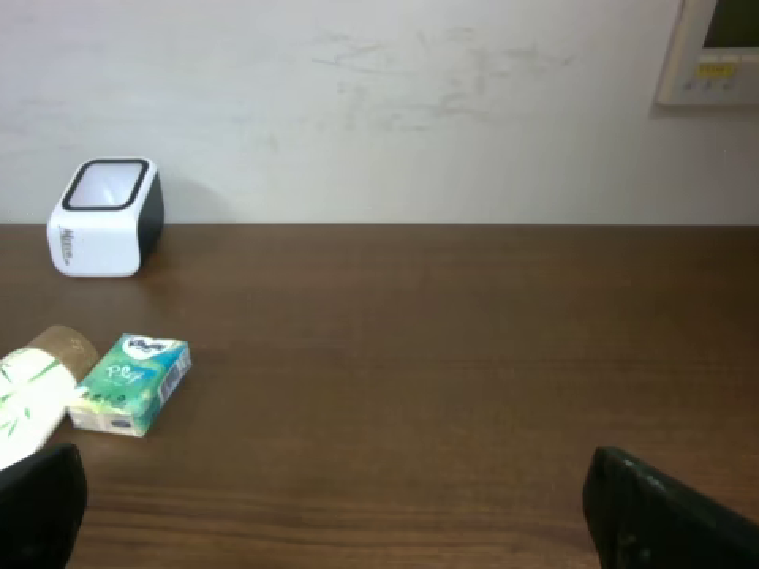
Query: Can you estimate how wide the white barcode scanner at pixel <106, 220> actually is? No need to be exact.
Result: 4 inches
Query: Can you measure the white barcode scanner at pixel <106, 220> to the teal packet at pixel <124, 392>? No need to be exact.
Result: 9 inches
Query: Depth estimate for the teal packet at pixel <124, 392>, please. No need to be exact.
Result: 13 inches
